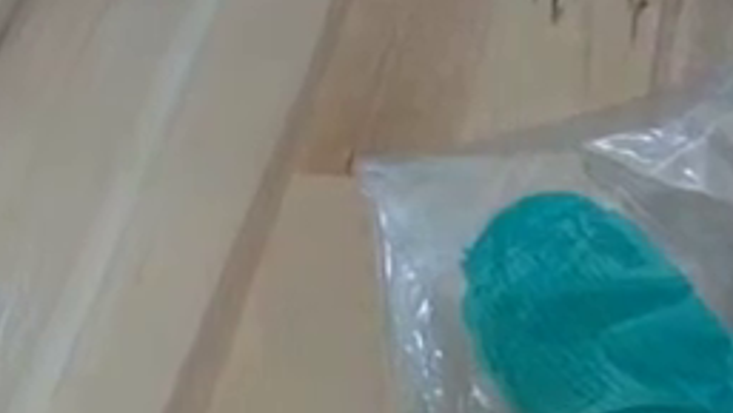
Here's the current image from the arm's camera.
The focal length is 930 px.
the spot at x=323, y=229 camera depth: 9.5 in
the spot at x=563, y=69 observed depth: 9.9 in
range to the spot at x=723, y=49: 9.5 in
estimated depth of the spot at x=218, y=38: 11.5 in
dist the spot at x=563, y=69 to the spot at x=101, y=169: 5.3 in
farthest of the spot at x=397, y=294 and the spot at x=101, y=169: the spot at x=101, y=169
